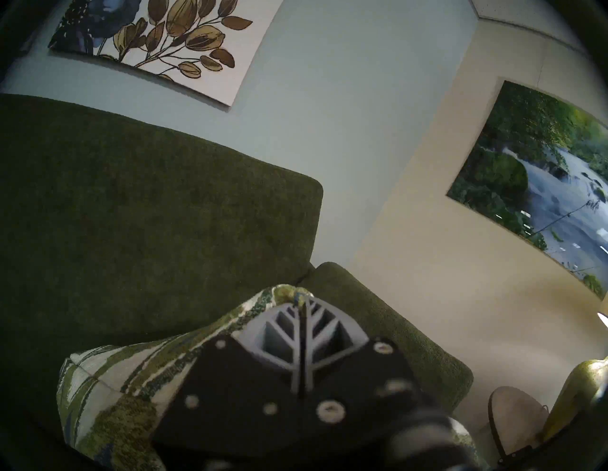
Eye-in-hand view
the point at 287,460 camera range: 0.041 metres.
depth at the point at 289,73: 0.787 metres.
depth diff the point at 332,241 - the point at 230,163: 0.977 metres.
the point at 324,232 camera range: 1.402 metres.
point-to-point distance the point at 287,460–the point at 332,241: 1.475 metres.
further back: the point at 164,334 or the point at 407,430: The point at 164,334.
